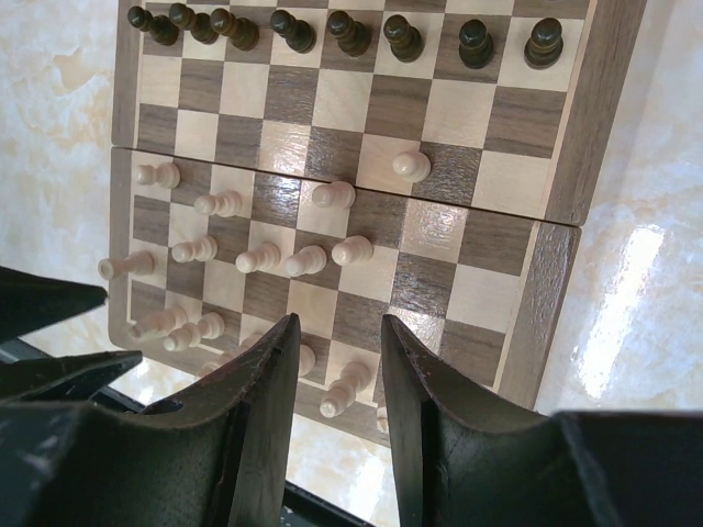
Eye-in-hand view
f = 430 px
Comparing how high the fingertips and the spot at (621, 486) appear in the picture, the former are higher.
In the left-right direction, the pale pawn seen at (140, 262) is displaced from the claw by 5.3 in to the left.
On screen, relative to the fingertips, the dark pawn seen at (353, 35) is higher.
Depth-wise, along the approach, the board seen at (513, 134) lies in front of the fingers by 3.7 in.
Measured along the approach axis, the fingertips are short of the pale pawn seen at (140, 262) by 4.1 in.
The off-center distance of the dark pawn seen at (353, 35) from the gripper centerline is 0.2 in to the right.
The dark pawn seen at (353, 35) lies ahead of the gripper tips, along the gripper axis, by 5.3 in.
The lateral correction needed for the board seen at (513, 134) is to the right.
